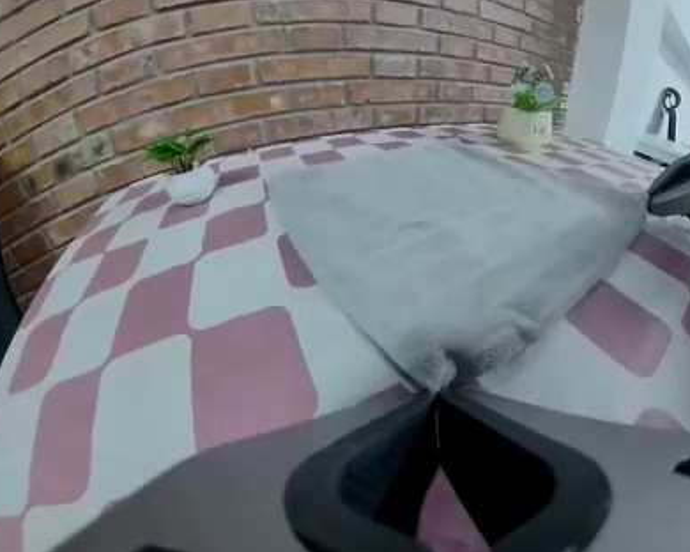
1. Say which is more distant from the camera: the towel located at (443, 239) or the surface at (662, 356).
towel located at (443, 239)
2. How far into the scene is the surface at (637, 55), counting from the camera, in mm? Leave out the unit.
384
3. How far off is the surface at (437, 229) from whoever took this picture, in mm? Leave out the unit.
206
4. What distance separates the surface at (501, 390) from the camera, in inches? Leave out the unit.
4.5
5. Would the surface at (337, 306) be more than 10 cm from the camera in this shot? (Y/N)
Y.
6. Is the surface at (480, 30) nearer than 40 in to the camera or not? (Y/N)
Y.
